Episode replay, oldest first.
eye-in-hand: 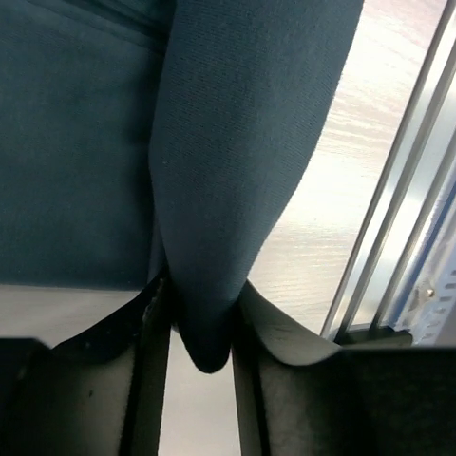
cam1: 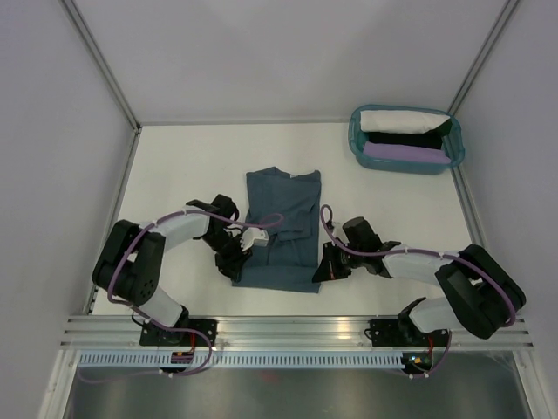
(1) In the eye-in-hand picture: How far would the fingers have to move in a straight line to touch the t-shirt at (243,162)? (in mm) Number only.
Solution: 58
